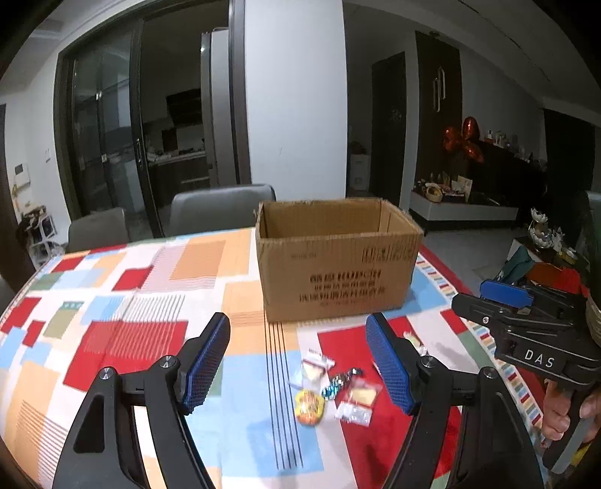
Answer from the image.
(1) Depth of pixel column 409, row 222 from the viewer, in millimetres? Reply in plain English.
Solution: Pixel column 409, row 222 is at a depth of 329 millimetres.
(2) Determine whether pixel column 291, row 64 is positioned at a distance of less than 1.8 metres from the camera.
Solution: yes
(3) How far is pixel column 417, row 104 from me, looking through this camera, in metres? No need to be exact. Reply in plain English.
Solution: Seen from the camera, pixel column 417, row 104 lies at a depth of 1.84 metres.
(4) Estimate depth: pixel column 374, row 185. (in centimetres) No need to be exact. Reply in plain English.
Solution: The distance from the camera to pixel column 374, row 185 is 330 centimetres.
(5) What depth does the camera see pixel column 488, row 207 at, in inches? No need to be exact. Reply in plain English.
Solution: Pixel column 488, row 207 lies at roughly 82 inches from the camera.
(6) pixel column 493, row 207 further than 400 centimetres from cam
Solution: no
